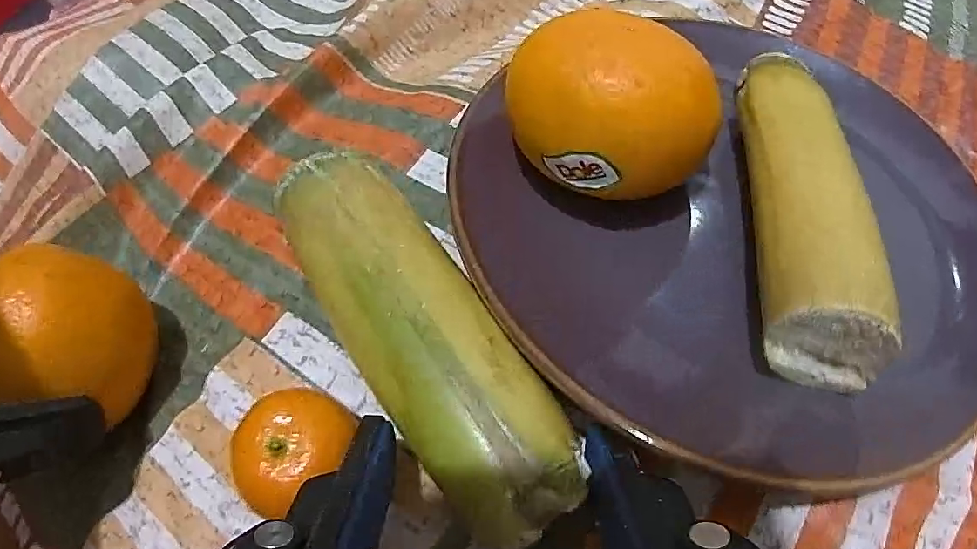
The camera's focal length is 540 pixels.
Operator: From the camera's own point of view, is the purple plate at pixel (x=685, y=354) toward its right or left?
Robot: right
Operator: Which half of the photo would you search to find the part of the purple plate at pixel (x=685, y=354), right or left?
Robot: right
